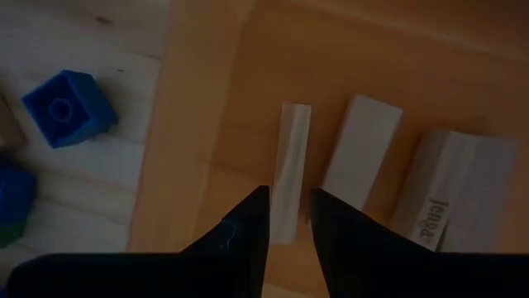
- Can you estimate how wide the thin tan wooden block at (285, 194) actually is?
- 0.014 m
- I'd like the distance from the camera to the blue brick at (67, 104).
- 0.145 m
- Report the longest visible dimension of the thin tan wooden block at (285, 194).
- 0.072 m
